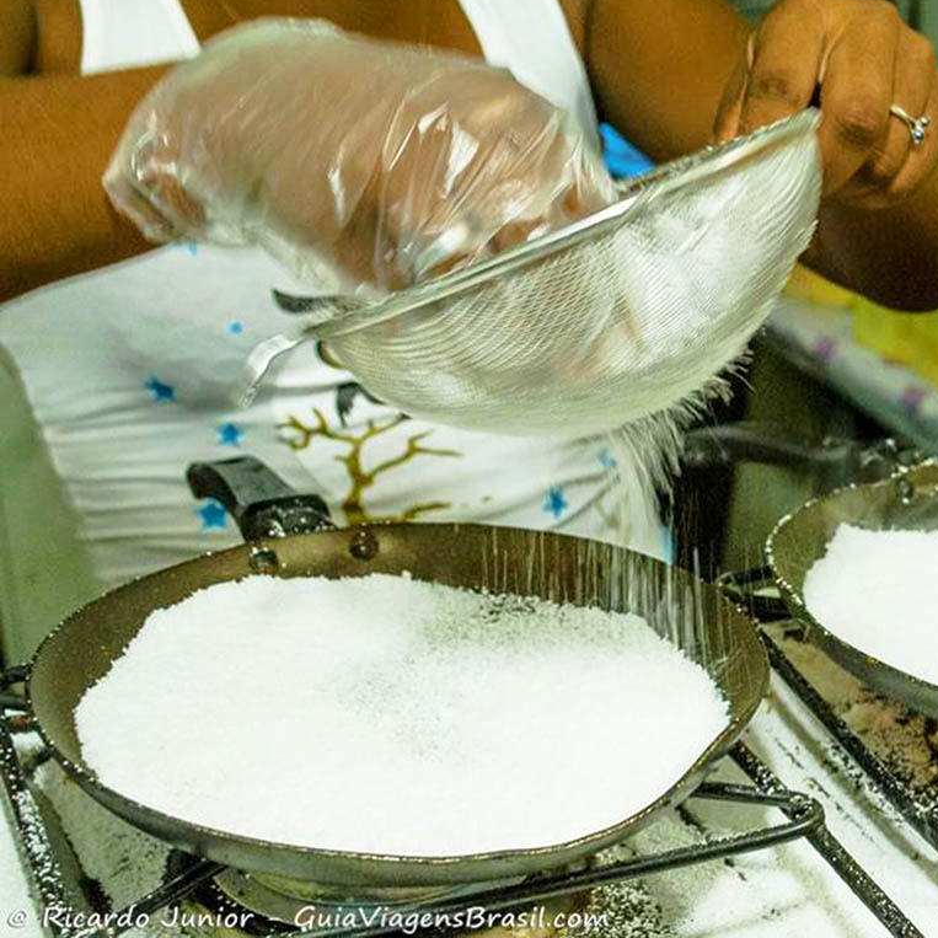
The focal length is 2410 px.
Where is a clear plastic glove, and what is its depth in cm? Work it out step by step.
Location: (352, 159)
Endpoints: (121, 140), (607, 176)
Span in the image = sqrt((607 - 121)**2 + (176 - 140)**2) = 487 px
True span ~ 17.0 cm
Distance from the camera = focal length * true span / span in the image = 2410 * 17.0 / 487 = 84.1 cm
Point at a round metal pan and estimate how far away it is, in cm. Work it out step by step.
Location: (434, 566)
Endpoints: (32, 701), (759, 642)
Span in the image = sqrt((759 - 32)**2 + (701 - 642)**2) = 729 px
True span ~ 27.0 cm
Distance from the camera = focal length * true span / span in the image = 2410 * 27.0 / 729 = 89.3 cm
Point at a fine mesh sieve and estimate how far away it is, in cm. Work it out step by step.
Location: (593, 300)
Endpoints: (248, 397), (814, 207)
Span in the image = sqrt((814 - 248)**2 + (397 - 207)**2) = 597 px
True span ~ 19.8 cm
Distance from the camera = focal length * true span / span in the image = 2410 * 19.8 / 597 = 79.9 cm
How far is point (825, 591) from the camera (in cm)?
92.0
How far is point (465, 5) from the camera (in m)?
1.169
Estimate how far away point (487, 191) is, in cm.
80.4
